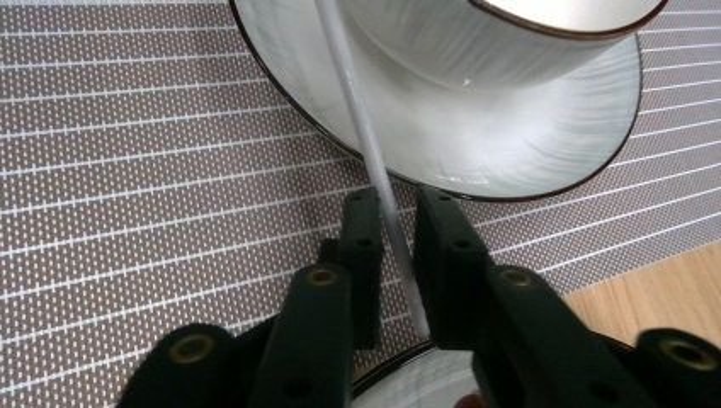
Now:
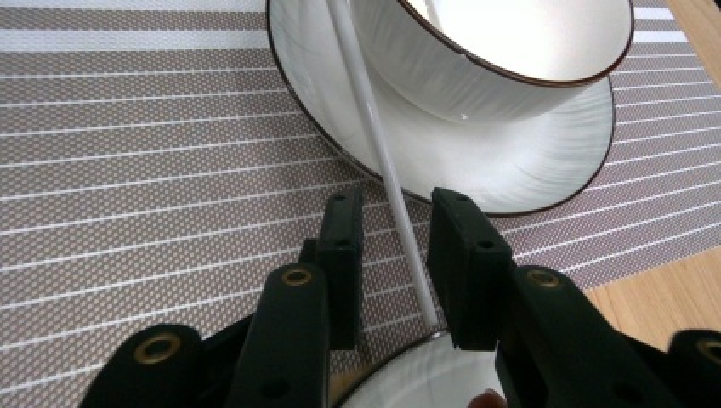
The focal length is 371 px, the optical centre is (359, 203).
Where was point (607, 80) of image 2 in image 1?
[635, 39]
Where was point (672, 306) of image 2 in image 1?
[696, 297]
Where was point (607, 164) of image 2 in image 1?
[633, 136]
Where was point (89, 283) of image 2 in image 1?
[16, 284]
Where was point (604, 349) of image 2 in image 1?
on the gripper
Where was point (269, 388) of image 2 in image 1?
on the gripper
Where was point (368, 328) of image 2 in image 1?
hidden
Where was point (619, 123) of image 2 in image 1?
[647, 89]
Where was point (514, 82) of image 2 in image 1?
[527, 33]
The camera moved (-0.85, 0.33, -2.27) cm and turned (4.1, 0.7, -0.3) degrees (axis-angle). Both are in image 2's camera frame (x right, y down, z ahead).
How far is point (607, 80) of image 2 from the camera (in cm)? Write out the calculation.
Same point in image 1: (635, 39)
Lens distortion: small
Corrected for the turn = (635, 39) rotated by (-4.1, -0.7, 0.3) degrees = (621, 72)
Disparity in x = 621 - 607 = 14 px
Pixels from centre = 621 - 359 = 262 px
Depth = (focal length · move right - pixels from centre · move ahead) / disparity = (371 · (-0.85) - 262 · (-2.27)) / 14 = (-315.35 - (-594.74)) / 14 = 279.39 / 14 = 20.0 cm
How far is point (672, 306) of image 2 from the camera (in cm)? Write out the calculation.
Same point in image 1: (696, 297)
Lens distortion: small
Corrected for the turn = (696, 297) rotated by (-4.1, -0.7, 0.3) degrees = (694, 326)
Disparity in x = 694 - 672 = 22 px
Pixels from centre = 694 - 359 = 335 px
Depth = (focal length · move right - pixels from centre · move ahead) / disparity = (371 · (-0.85) - 335 · (-2.27)) / 22 = (-315.35 - (-760.45)) / 22 = 445.1 / 22 = 20.2 cm
